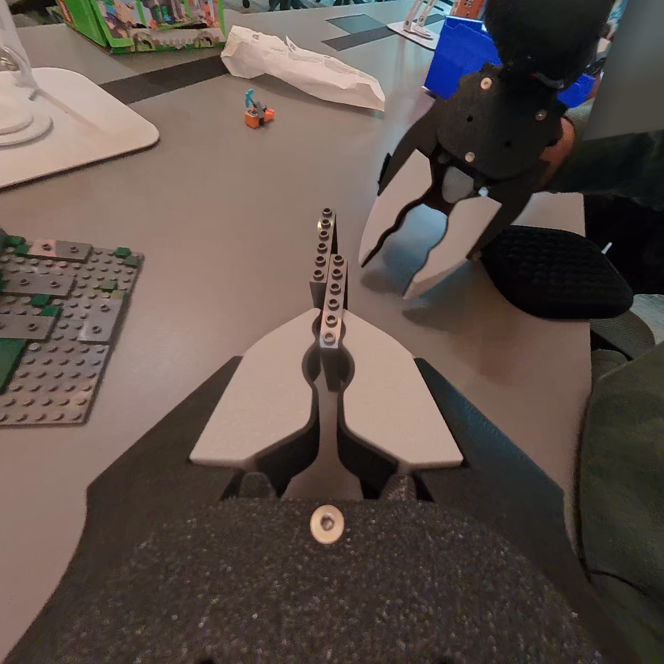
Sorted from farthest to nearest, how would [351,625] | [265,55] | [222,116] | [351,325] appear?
1. [265,55]
2. [222,116]
3. [351,325]
4. [351,625]

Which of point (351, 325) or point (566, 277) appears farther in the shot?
point (566, 277)

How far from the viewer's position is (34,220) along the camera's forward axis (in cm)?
21.2

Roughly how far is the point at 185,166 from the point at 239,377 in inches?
11.61

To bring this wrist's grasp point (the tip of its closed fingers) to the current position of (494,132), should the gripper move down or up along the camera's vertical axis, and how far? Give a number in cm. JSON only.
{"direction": "up", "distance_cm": 12.1}

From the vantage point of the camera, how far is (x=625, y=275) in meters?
0.82

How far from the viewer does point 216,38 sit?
435 millimetres

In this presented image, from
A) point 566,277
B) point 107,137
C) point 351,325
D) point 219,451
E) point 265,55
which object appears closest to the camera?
point 219,451

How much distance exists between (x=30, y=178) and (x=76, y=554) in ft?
1.03

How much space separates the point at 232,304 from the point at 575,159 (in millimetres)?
303

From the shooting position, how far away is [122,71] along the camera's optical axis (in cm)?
34.6

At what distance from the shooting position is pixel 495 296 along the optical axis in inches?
11.47

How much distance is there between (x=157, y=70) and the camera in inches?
14.44

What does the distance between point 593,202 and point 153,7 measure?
1.02 meters

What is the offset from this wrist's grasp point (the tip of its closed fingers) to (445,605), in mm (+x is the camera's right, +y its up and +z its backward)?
(18, -49, 103)

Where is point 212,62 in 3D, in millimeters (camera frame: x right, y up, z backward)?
(-179, 401, -415)

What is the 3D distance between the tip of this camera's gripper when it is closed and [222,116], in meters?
0.35

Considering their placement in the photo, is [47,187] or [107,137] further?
[107,137]

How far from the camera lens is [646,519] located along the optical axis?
0.16 metres

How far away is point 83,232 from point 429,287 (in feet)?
0.90

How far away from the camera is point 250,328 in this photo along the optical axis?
208mm

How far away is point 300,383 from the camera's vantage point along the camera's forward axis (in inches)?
3.30

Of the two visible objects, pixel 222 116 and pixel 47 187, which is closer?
pixel 47 187

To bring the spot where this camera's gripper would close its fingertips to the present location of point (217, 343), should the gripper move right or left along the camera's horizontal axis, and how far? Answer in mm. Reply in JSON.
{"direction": "left", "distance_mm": 80}

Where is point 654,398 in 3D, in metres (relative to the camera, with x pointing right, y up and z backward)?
(0.233, -0.048, -0.201)

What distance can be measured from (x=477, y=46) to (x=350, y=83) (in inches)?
11.55

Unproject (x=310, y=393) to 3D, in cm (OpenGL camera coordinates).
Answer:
(-0.6, -1.8, -8.0)
